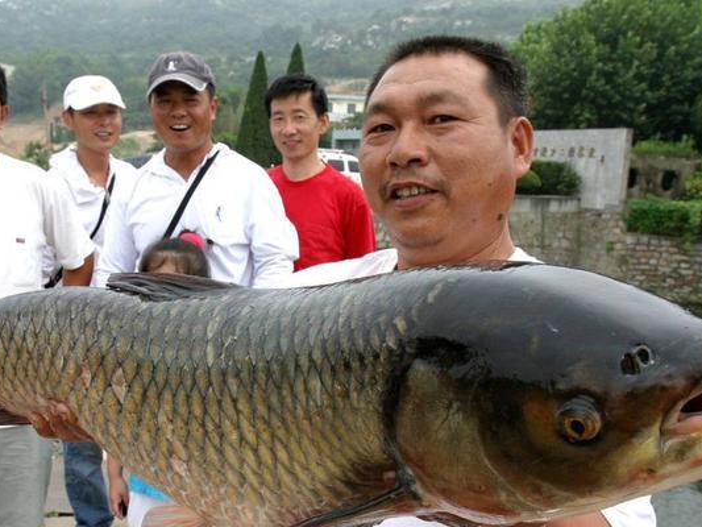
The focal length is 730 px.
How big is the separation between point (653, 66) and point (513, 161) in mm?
35855

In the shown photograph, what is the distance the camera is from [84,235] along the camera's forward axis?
3422 millimetres

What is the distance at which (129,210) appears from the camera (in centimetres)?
342

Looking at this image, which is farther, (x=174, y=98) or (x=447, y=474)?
(x=174, y=98)

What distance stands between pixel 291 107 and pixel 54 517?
294 cm

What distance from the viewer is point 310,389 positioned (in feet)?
4.24

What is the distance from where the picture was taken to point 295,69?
20.9 m

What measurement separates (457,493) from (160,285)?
92 centimetres

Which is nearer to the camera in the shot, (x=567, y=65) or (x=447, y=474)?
(x=447, y=474)

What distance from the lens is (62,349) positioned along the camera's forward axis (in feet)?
5.88

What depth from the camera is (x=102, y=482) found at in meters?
4.09

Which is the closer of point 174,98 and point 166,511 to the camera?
point 166,511

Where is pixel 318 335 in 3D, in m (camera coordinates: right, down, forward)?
(-0.06, 0.13, 1.33)

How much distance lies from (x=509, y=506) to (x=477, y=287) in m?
0.34

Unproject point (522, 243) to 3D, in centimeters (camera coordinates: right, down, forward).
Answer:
(606, -72, 2619)

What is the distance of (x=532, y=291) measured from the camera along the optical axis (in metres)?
1.16

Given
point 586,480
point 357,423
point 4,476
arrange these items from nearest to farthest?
point 586,480 < point 357,423 < point 4,476

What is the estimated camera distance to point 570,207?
26295 mm

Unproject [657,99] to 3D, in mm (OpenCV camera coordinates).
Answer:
(13659, -7310, 33145)

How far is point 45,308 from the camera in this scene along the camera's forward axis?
185 centimetres

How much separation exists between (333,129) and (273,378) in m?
58.3

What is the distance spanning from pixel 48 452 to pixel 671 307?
2.87 m

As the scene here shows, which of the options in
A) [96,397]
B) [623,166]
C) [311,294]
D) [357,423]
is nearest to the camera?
[357,423]
